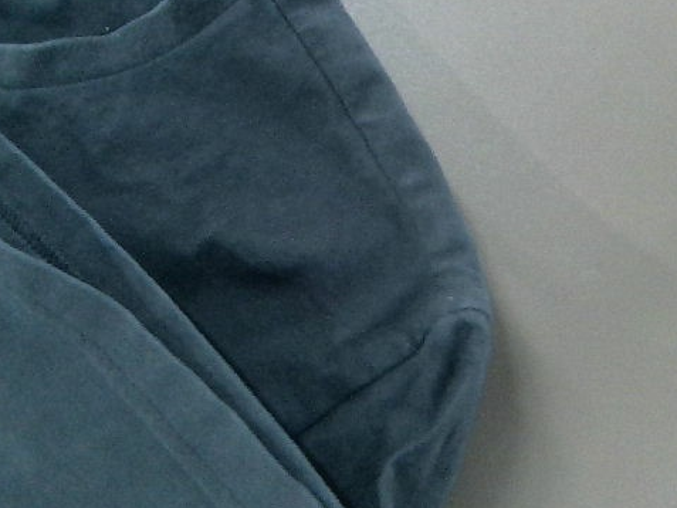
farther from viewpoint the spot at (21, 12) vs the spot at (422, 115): the spot at (21, 12)
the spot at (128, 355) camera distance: 20.5 cm
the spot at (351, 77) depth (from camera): 21.6 cm
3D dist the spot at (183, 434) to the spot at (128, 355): 3.0 cm
